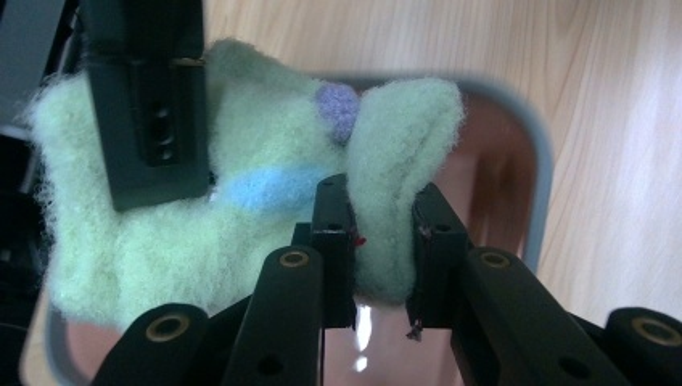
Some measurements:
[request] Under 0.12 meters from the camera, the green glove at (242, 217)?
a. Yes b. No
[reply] a
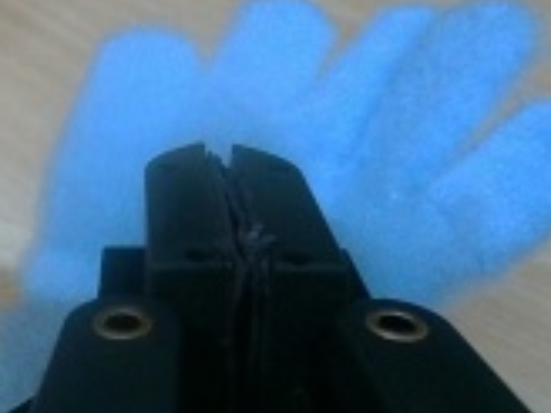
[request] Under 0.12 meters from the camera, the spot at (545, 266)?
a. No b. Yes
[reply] a
